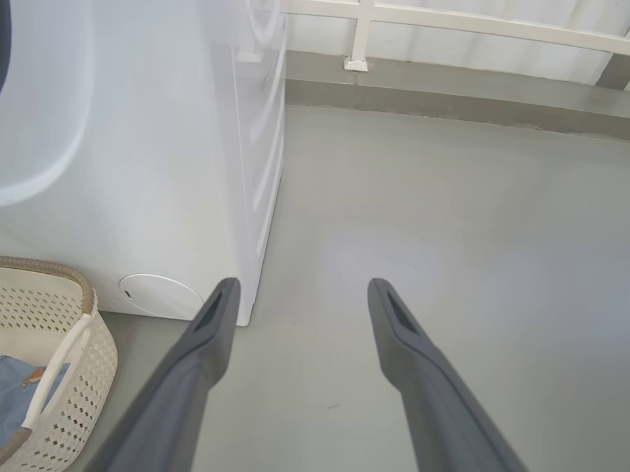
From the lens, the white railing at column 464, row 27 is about 82 centimeters away.
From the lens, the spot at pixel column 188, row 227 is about 29 centimeters away.
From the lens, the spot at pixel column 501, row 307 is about 50 centimeters away.
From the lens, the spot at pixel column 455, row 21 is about 81 centimeters away.
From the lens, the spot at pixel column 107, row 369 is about 36 centimeters away.
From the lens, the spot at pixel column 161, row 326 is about 44 centimeters away.
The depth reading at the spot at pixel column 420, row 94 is 86 centimeters.
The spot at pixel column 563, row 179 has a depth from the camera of 75 centimeters.
